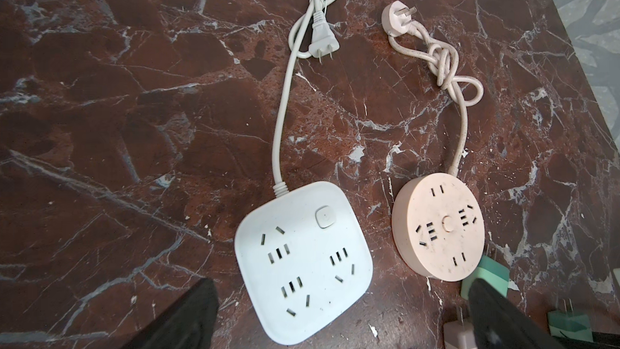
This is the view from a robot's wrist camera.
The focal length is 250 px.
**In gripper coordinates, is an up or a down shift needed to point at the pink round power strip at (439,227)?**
Down.

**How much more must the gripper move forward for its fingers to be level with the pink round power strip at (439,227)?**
Approximately 13.3 cm.

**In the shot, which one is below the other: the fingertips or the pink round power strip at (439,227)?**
The fingertips.

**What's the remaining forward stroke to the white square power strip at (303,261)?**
Approximately 7.8 cm.

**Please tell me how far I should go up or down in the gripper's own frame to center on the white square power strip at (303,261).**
Down: 7.2 cm.

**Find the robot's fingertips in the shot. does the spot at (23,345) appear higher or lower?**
Lower.

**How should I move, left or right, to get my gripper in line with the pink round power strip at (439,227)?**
Right.

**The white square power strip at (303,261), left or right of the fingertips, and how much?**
Left: 3.2 cm.

